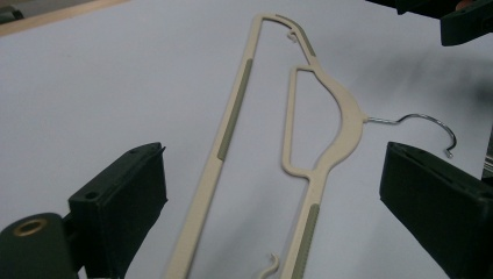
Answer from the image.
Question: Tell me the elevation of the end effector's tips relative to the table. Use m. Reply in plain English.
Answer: I'd estimate 0.069m.

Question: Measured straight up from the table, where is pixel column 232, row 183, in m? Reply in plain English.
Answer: Its height is 0.000m.

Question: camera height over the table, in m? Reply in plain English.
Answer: It's 0.156m up.

